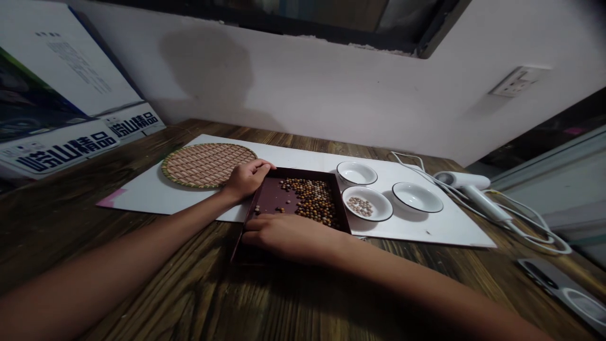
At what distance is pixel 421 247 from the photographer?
12.05 inches

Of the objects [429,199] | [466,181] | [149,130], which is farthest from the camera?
[149,130]

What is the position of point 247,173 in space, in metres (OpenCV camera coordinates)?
(-0.107, 0.007, 0.289)

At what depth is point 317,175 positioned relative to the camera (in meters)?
0.418

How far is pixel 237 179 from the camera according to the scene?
11.30 inches

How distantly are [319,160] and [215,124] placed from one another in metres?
0.479

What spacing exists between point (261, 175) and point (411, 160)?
25.46 inches

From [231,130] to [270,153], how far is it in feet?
0.776

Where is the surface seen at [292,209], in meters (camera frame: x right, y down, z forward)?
(-0.021, 0.109, 0.322)

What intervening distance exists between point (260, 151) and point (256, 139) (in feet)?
0.346

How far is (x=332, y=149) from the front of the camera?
592mm

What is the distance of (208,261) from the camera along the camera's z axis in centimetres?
23.2

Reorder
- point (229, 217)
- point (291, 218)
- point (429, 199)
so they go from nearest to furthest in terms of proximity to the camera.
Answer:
point (291, 218) → point (229, 217) → point (429, 199)

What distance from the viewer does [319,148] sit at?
0.579 meters

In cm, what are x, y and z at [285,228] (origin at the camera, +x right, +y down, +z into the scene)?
(-2.1, 9.8, 19.2)

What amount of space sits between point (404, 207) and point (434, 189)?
0.554 ft

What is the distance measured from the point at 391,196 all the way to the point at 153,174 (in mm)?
582

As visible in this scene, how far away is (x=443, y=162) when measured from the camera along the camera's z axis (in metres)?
0.653

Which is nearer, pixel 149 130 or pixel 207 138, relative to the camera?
pixel 207 138

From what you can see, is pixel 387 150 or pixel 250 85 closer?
pixel 250 85

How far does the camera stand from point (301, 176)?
0.407 m

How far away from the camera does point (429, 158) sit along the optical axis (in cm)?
66.4

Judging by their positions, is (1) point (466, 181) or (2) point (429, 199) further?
(1) point (466, 181)
